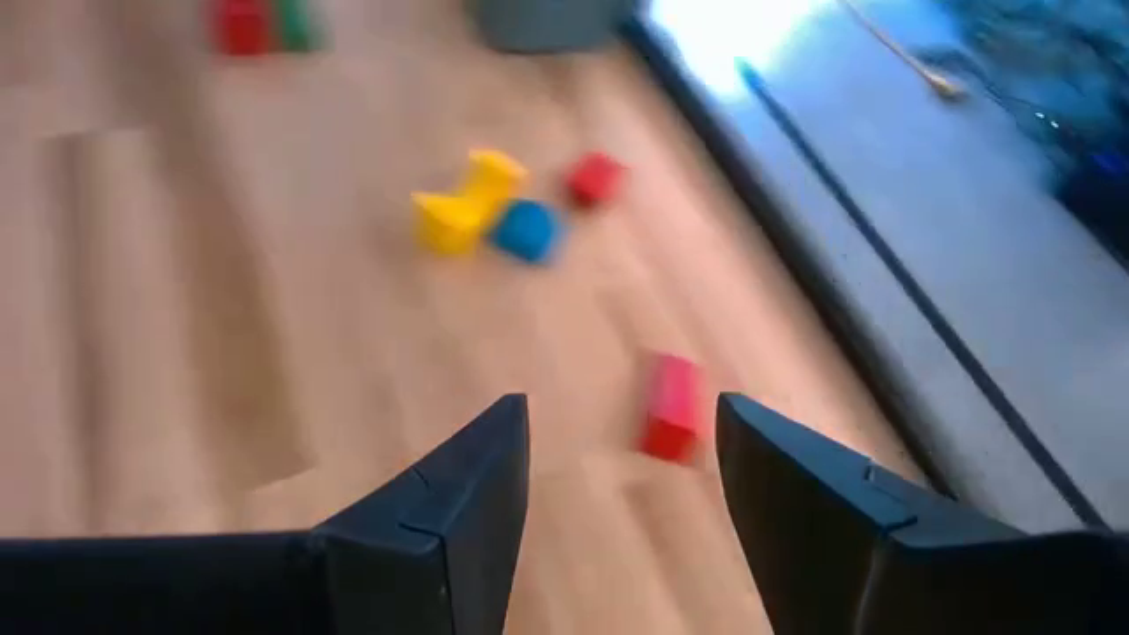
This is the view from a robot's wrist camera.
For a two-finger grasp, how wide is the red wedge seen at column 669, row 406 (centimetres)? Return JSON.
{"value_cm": 3.0}
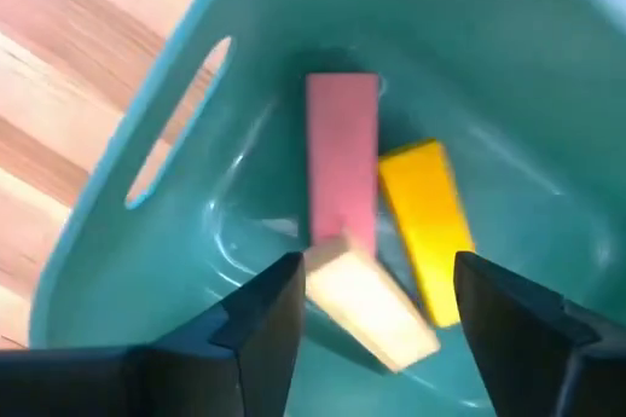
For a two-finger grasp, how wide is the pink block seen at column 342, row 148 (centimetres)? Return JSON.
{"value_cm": 2.4}
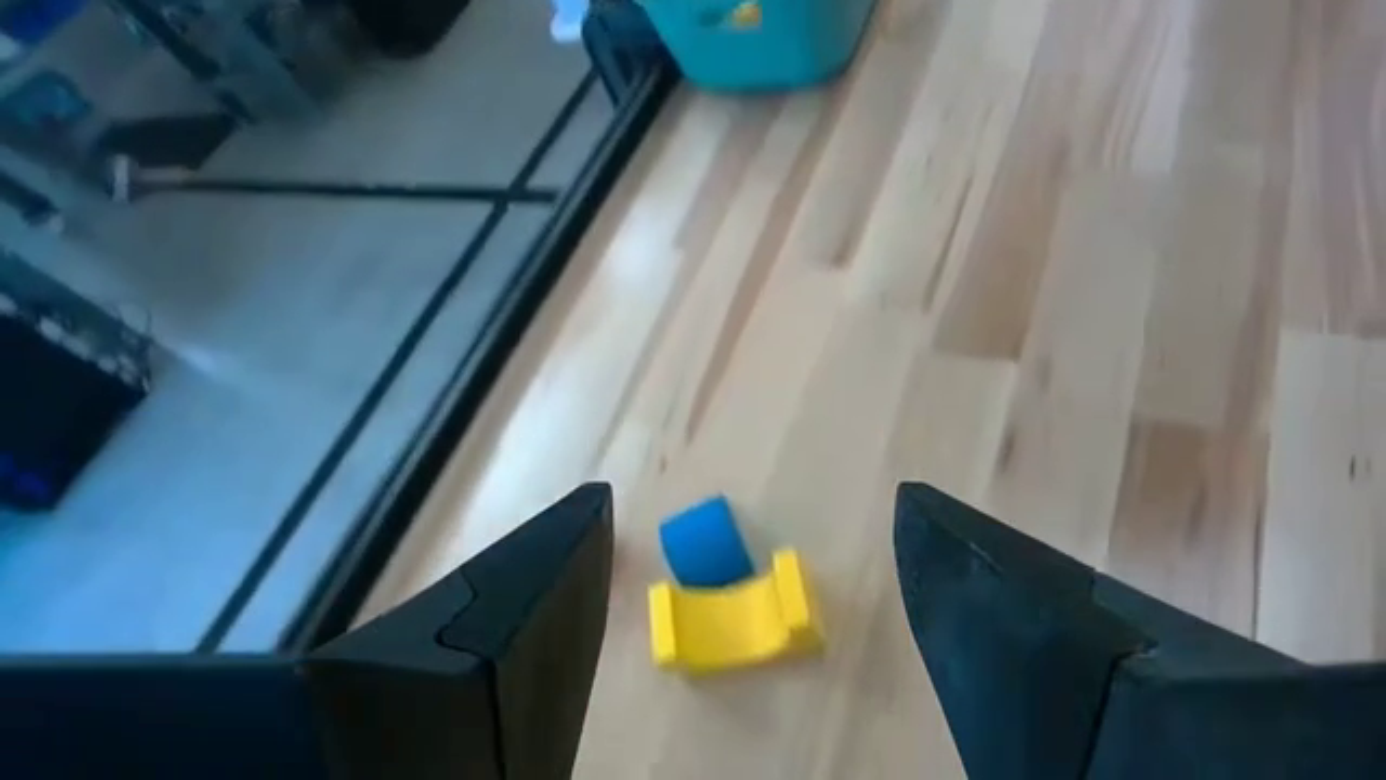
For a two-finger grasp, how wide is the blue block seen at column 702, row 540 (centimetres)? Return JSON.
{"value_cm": 3.3}
